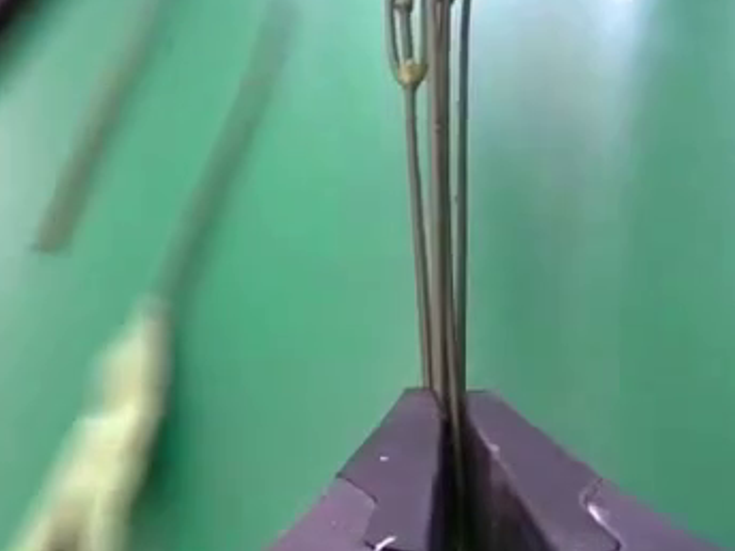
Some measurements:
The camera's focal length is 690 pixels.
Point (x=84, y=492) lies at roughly 19.1 cm from the camera.
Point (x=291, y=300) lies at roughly 23.6 cm from the camera.
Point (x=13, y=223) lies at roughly 29.2 cm from the camera.
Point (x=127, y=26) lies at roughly 36.0 cm from the camera.
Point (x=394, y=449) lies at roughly 8.1 cm from the camera.
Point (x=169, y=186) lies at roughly 28.3 cm from the camera.
